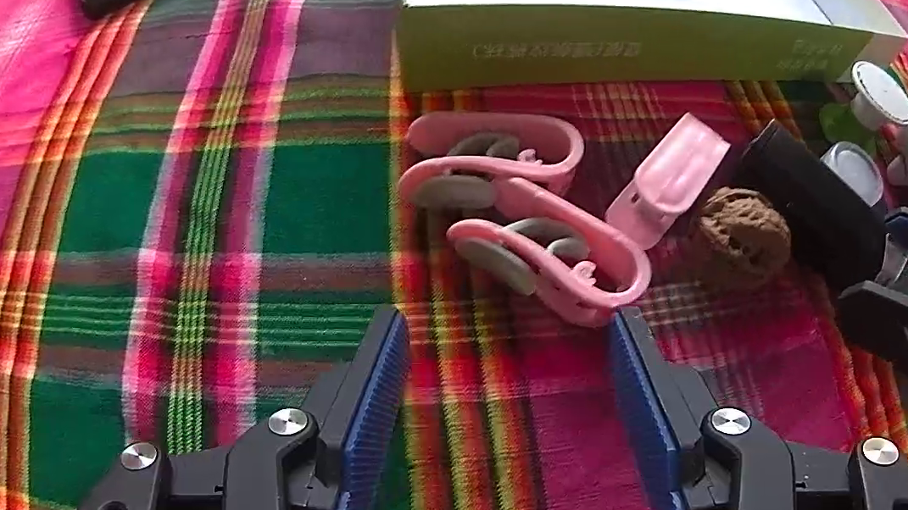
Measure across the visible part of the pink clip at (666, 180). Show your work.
Actual size ~ 1.8 cm
Opposite edges: (642, 162), (694, 202)
Size in the image = sqrt((694 - 642)**2 + (202 - 162)**2) = 66 px
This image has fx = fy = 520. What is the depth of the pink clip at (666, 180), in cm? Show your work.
Depth = focal length * actual size / size in the image = 520 * 1.8 / 66 = 14.2 cm
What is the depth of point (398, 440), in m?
0.111
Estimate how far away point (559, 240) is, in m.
0.131
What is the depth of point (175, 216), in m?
0.132
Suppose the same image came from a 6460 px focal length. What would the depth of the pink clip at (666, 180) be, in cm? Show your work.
Depth = focal length * actual size / size in the image = 6460 * 1.8 / 66 = 176.2 cm
